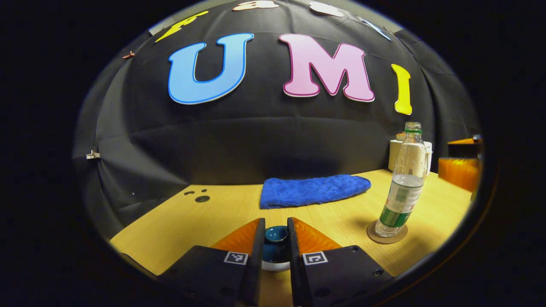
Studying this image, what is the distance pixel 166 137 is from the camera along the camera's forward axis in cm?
39.0

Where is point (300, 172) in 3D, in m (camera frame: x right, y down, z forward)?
(0.099, 0.066, 0.478)

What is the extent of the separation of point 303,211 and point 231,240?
0.25 metres

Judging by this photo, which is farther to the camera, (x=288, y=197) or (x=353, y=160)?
(x=353, y=160)

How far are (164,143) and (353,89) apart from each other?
716mm

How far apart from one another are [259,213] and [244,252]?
259mm

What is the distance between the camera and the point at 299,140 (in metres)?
0.42

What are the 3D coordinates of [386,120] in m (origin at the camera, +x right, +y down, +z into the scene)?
(0.460, -0.167, 0.392)

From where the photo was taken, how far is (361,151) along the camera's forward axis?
17.64 inches

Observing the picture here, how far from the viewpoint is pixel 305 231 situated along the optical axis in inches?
4.27

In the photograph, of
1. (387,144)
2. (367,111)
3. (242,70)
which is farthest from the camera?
(387,144)

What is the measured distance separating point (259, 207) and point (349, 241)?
250 mm

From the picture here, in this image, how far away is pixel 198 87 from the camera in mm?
327

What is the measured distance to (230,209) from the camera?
1.118 ft

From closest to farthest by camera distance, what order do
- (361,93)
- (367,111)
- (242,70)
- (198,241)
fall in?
(198,241)
(242,70)
(361,93)
(367,111)

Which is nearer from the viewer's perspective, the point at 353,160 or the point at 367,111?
the point at 367,111

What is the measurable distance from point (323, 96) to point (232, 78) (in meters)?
0.28

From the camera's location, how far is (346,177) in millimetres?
404

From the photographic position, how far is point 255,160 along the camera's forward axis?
45.7cm

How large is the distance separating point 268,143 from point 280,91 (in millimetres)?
187

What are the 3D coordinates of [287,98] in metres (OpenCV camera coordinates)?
(0.042, -0.196, 0.368)

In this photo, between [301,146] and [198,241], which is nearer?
[198,241]

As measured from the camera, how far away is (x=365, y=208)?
0.27m
